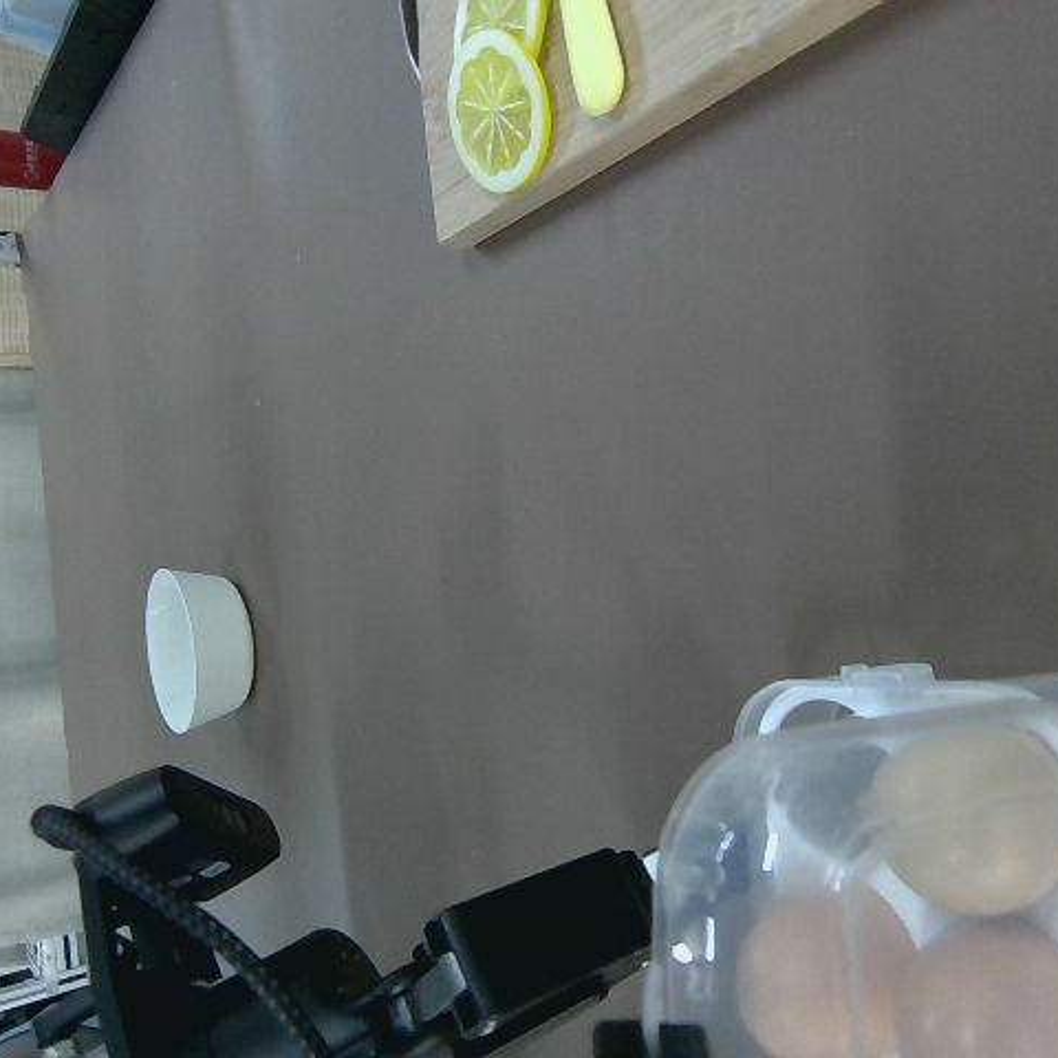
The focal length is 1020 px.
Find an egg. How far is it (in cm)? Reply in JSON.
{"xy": [973, 810], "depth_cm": 21.1}
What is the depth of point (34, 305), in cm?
128.9
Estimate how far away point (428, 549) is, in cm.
50.5
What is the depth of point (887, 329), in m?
0.283
